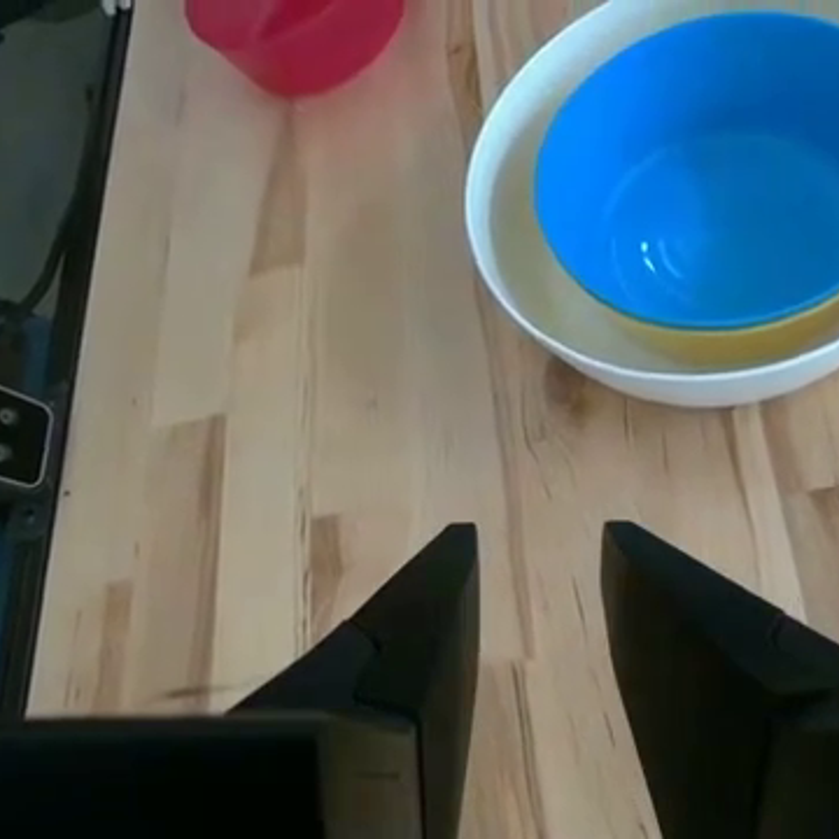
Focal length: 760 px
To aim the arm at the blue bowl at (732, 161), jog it 3.2 in right and 1.9 in up.
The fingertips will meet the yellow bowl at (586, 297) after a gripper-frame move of 0.9 in right, 0.3 in up and 5.9 in forward.
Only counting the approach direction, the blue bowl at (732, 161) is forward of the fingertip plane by 7.8 in.
